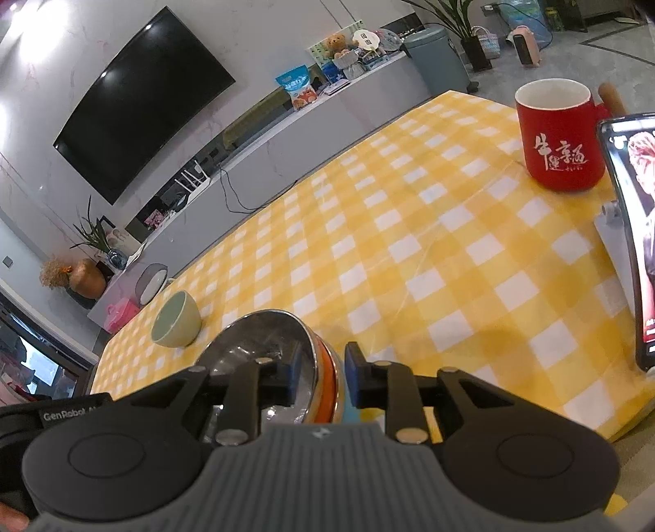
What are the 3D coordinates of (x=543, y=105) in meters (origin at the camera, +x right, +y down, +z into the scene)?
(0.200, -0.154, 0.191)

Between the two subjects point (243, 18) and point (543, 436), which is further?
point (243, 18)

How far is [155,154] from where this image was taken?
5.062 feet

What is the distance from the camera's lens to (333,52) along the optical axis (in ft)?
4.441

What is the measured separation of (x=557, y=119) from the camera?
162 mm

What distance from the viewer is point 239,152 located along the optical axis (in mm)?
1629

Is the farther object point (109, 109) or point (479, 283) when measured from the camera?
point (109, 109)

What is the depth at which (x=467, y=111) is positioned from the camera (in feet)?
1.250

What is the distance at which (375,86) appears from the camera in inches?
53.07

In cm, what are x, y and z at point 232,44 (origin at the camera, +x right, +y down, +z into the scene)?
(-49.9, -126.8, 128.3)

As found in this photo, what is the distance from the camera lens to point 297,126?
144.7cm

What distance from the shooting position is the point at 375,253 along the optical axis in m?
0.312

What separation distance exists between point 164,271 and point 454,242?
157.0 cm

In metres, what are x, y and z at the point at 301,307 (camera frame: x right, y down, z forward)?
(-0.023, 0.035, 0.328)

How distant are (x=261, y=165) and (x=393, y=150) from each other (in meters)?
1.273

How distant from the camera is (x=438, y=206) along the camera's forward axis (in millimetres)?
300

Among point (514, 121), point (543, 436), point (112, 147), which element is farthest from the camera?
point (112, 147)

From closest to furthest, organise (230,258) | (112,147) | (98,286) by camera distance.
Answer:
(230,258)
(112,147)
(98,286)

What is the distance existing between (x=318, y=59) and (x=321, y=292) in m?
1.632

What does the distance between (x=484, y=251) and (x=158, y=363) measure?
49.4 cm

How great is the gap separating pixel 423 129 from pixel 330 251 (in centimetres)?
25.5

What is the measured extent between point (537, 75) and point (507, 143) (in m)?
1.345

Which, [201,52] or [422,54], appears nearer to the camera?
[422,54]
